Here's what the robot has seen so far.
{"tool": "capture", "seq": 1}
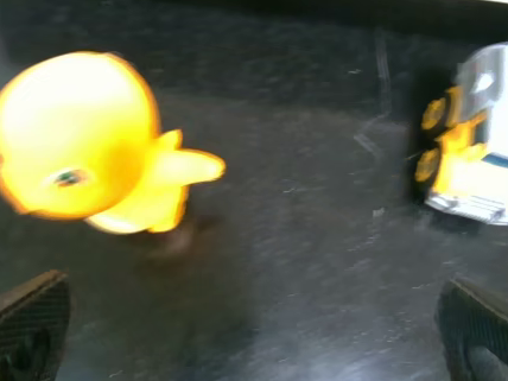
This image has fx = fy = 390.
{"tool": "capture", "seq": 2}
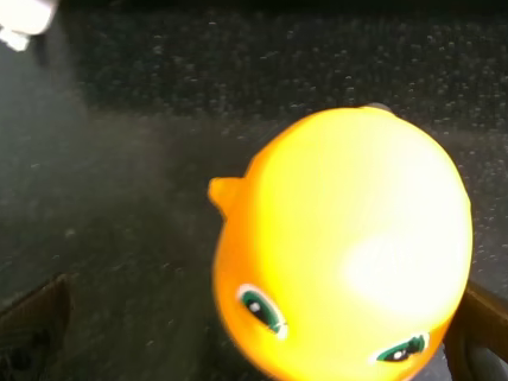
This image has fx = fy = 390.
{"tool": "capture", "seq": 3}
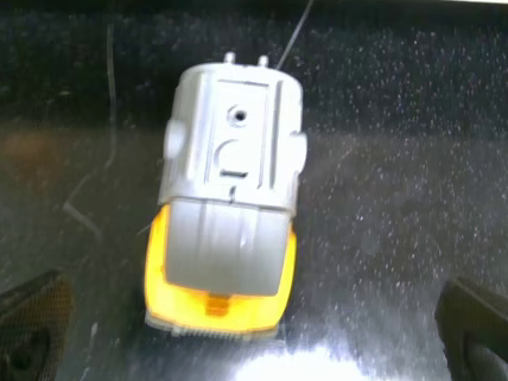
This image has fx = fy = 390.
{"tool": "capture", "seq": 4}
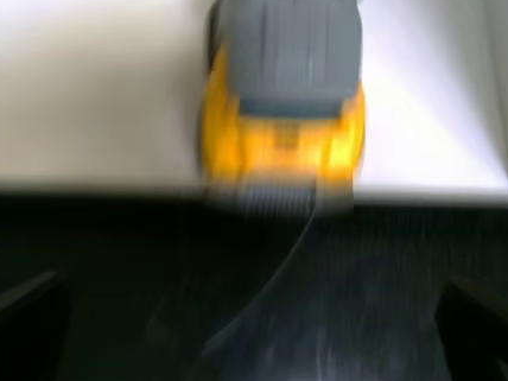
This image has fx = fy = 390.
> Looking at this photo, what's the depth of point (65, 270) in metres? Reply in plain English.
About 0.249 meters from the camera.
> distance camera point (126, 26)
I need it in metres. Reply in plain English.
Estimated at 0.188 meters.
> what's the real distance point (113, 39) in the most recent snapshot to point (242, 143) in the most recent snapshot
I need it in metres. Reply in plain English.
Best guess: 0.106 meters.
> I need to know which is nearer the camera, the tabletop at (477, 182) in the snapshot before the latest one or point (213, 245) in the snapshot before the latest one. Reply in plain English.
Looks like point (213, 245) in the snapshot before the latest one.
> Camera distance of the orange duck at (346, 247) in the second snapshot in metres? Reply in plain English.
Somewhere near 0.076 meters.
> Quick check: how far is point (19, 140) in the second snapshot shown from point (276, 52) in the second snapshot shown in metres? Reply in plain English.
roughly 0.184 meters
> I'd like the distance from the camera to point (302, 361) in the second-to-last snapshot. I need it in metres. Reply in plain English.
I'd estimate 0.186 meters.
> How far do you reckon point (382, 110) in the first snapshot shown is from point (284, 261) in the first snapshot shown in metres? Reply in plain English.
Best guess: 0.143 meters.
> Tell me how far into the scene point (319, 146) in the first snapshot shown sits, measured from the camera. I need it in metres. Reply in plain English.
0.291 meters.
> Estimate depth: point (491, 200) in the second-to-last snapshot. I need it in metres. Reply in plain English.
The camera is 0.217 meters from point (491, 200) in the second-to-last snapshot.
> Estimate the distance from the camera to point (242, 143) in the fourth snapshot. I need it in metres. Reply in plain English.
About 0.128 meters from the camera.
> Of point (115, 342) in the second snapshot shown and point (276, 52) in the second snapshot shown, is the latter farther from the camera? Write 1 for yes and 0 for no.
1
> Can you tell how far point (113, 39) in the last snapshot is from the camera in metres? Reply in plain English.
I'd say 0.185 meters.
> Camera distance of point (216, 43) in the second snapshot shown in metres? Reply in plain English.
About 0.266 meters from the camera.
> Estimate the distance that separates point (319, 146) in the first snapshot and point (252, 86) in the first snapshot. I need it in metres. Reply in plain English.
0.075 meters or so.
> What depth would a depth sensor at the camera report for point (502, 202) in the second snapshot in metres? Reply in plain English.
Depth: 0.213 meters.
